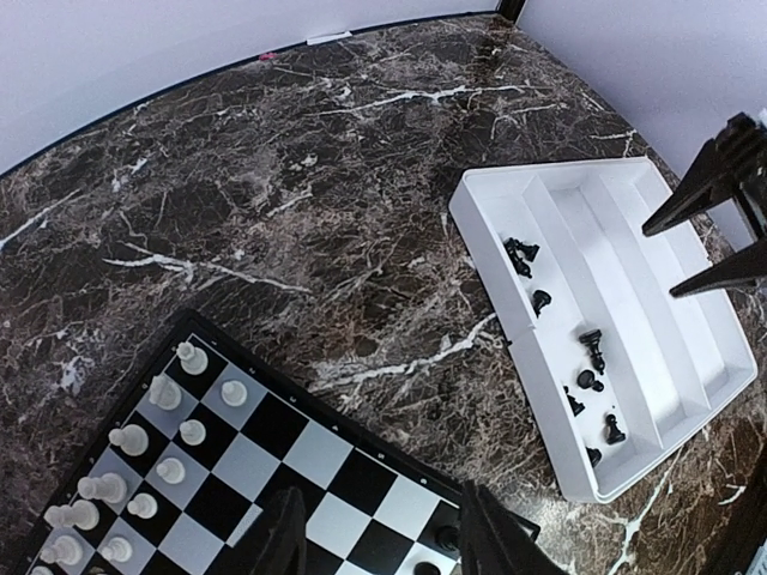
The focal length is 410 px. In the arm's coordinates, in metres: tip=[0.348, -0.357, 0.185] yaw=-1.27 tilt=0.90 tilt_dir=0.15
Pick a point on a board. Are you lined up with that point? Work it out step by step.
Board: at (379, 506)
Going straight down, the gripper lands at: (334, 491)
Error right in the picture ≈ 0.028 m
Error up in the picture ≈ -0.009 m
Picture right, in the arm's axes = (cos(yaw), sin(yaw)) = (cos(-1.27), sin(-1.27)) = (0.296, -0.955)
Picture up, in the arm's axes = (-sin(yaw), cos(yaw)) = (0.955, 0.296)
Move = error right × picture right + error up × picture up = 0.028 × (0.296, -0.955) + (-0.009) × (0.955, 0.296) = (0.000, -0.029) m
Target = tip + move = (0.348, -0.357) + (0.000, -0.029) = (0.348, -0.386) m
Length of the move = √(0.000² + (-0.029)²) = 0.029 m
Lined up (within 0.02 m)? 0.029 ≥ 0.02, so no
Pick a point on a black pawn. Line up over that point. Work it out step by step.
Black pawn: at (616, 436)
Going straight down, the gripper lands at: (334, 491)
Error right in the picture ≈ 0.215 m
Error up in the picture ≈ 0.023 m
Picture right, in the arm's axes = (cos(yaw), sin(yaw)) = (cos(-1.27), sin(-1.27)) = (0.296, -0.955)
Picture up, in the arm's axes = (-sin(yaw), cos(yaw)) = (0.955, 0.296)
Move = error right × picture right + error up × picture up = 0.215 × (0.296, -0.955) + 0.023 × (0.955, 0.296) = (0.086, -0.199) m
Target = tip + move = (0.348, -0.357) + (0.086, -0.199) = (0.434, -0.556) m
Length of the move = √(0.086² + (-0.199)²) = 0.217 m
Lined up to begin with (within 0.02 m)? 0.217 ≥ 0.02, so no
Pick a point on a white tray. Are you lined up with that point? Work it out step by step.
White tray: at (677, 353)
Going straight down, the gripper lands at: (334, 491)
Error right in the picture ≈ 0.305 m
Error up in the picture ≈ 0.089 m
Picture right, in the arm's axes = (cos(yaw), sin(yaw)) = (cos(-1.27), sin(-1.27)) = (0.296, -0.955)
Picture up, in the arm's axes = (-sin(yaw), cos(yaw)) = (0.955, 0.296)
Move = error right × picture right + error up × picture up = 0.305 × (0.296, -0.955) + 0.089 × (0.955, 0.296) = (0.175, -0.265) m
Target = tip + move = (0.348, -0.357) + (0.175, -0.265) = (0.523, -0.622) m
Length of the move = √(0.175² + (-0.265)²) = 0.318 m
Lined up (within 0.02 m)? 0.318 ≥ 0.02, so no
